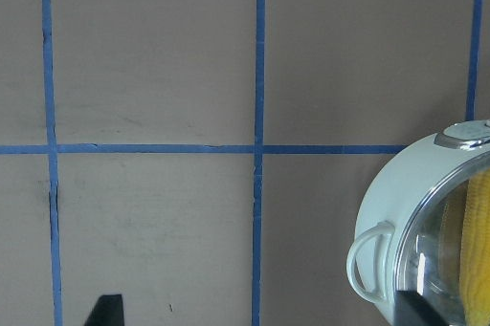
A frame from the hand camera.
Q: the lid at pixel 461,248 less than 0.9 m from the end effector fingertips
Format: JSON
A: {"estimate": true}
